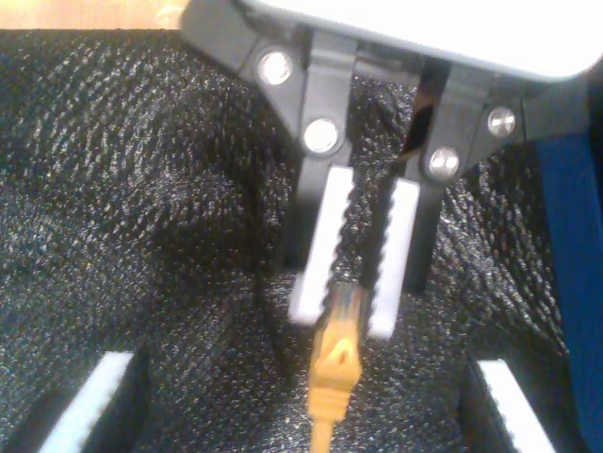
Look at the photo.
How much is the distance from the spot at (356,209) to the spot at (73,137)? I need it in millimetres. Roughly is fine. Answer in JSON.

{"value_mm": 237}

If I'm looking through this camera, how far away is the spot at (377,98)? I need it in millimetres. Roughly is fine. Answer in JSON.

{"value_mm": 499}

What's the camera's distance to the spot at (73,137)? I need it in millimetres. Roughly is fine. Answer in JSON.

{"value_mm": 464}

